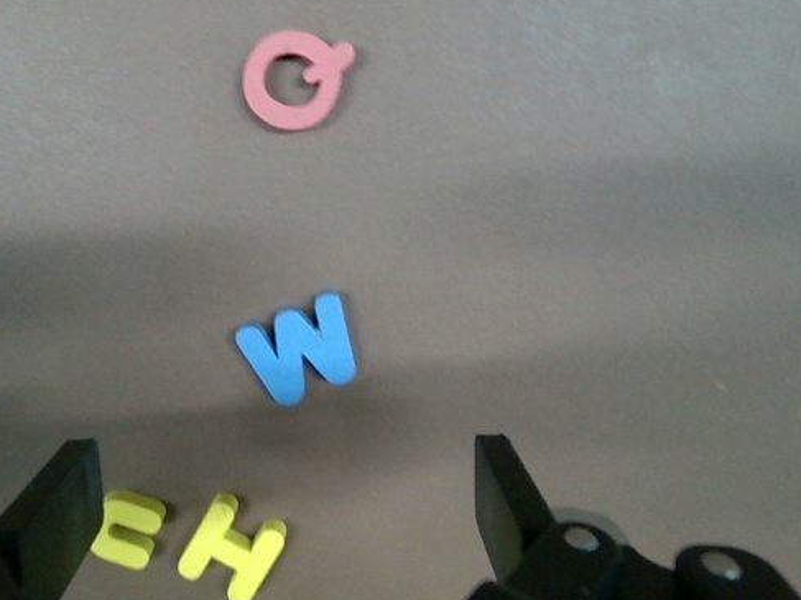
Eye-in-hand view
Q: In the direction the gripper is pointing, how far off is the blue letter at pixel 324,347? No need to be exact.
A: Approximately 2 inches.
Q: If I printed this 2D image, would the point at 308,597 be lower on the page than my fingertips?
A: Yes.
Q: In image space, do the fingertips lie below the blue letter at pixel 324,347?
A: Yes.
